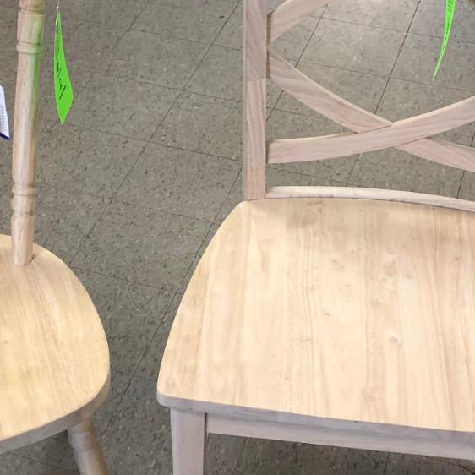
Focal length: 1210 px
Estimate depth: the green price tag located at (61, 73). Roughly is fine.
About 1.3m.
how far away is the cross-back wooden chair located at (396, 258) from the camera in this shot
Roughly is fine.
About 1.3m.
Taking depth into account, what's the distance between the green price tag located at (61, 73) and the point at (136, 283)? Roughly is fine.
About 0.6m.
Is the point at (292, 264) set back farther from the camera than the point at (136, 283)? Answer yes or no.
No.
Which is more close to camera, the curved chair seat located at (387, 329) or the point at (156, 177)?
The curved chair seat located at (387, 329).
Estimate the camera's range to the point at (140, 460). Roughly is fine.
About 1.6m.
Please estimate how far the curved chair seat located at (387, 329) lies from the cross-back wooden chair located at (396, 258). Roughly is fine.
About 0.1m.
